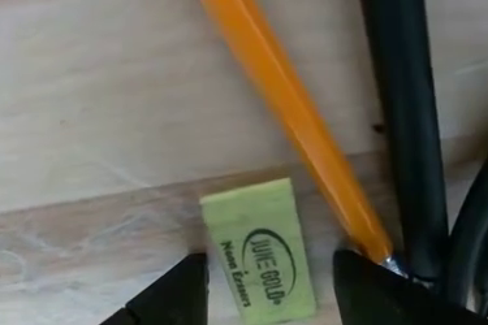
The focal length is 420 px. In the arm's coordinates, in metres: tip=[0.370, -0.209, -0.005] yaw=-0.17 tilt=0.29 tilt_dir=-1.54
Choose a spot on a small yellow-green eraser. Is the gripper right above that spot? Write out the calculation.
Small yellow-green eraser: pixel (260, 265)
Where the gripper would land: (268, 264)
Gap right in the picture ≈ -0.003 m
Gap up in the picture ≈ 0.008 m
Picture right, in the arm's axes = (cos(yaw), sin(yaw)) = (cos(-0.17), sin(-0.17)) = (0.986, -0.169)
Picture up, in the arm's axes = (-sin(yaw), cos(yaw)) = (0.169, 0.986)
Move = gap right × picture right + gap up × picture up = -0.003 × (0.986, -0.169) + 0.008 × (0.169, 0.986) = (-0.002, 0.008) m
Goal = tip + move = (0.370, -0.209) + (-0.002, 0.008) = (0.368, -0.201) m
Length of the move = √((-0.002)² + 0.008²) = 0.008 m
Lined up (within 0.02 m)? 0.008 < 0.02, so yes
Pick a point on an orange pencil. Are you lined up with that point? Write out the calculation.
Orange pencil: pixel (280, 96)
Where the gripper would land: (268, 264)
Gap right in the picture ≈ -0.001 m
Gap up in the picture ≈ 0.048 m
Picture right, in the arm's axes = (cos(yaw), sin(yaw)) = (cos(-0.17), sin(-0.17)) = (0.986, -0.169)
Picture up, in the arm's axes = (-sin(yaw), cos(yaw)) = (0.169, 0.986)
Move = gap right × picture right + gap up × picture up = -0.001 × (0.986, -0.169) + 0.048 × (0.169, 0.986) = (0.007, 0.047) m
Goal = tip + move = (0.370, -0.209) + (0.007, 0.047) = (0.377, -0.162) m
Length of the move = √(0.007² + 0.047²) = 0.048 m
Lined up (within 0.02 m)? 0.048 ≥ 0.02, so no
